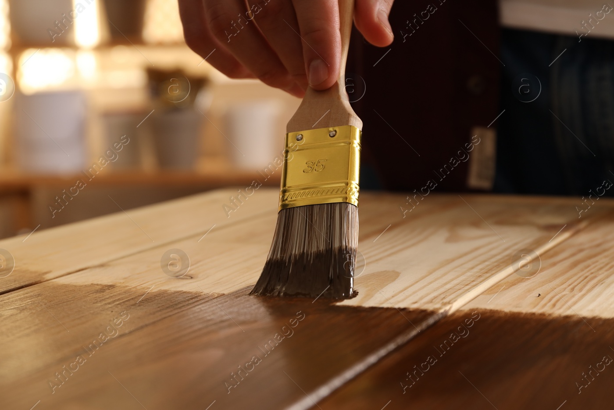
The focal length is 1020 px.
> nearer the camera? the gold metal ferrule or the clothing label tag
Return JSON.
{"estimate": "gold metal ferrule"}
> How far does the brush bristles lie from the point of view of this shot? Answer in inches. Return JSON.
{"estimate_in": 17.9}
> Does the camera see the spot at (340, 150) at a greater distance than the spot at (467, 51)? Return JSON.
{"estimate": false}
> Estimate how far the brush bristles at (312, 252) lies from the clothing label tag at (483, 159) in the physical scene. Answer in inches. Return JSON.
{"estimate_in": 10.4}
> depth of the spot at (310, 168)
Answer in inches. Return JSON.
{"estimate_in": 18.3}
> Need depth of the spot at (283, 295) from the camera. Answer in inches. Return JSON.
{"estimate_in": 17.4}
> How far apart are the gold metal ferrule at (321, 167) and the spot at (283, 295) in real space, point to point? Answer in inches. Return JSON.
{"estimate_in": 2.4}
